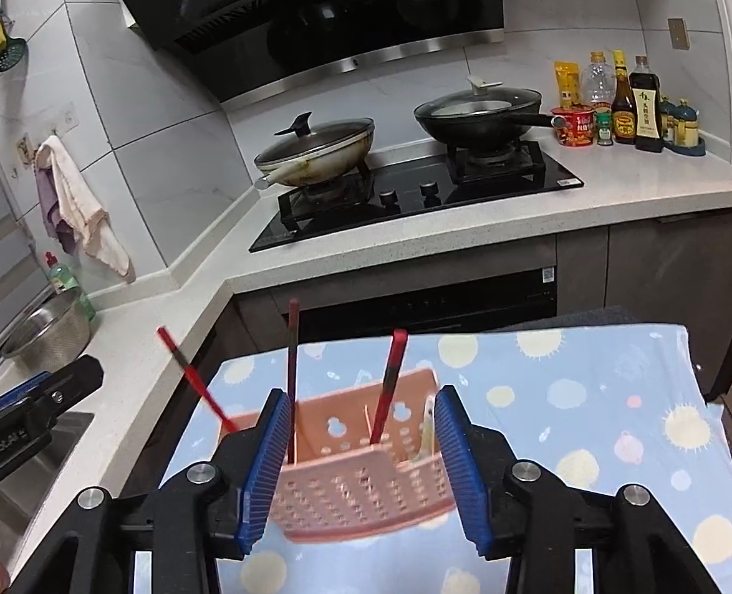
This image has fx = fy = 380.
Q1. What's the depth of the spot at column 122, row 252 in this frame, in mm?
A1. 776 mm

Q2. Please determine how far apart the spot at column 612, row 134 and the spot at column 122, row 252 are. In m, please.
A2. 1.343 m

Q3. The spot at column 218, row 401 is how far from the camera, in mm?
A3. 549 mm

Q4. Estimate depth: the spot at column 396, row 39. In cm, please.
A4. 90.9 cm

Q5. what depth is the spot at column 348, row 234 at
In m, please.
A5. 0.793 m

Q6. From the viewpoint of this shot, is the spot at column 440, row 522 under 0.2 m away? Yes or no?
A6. no

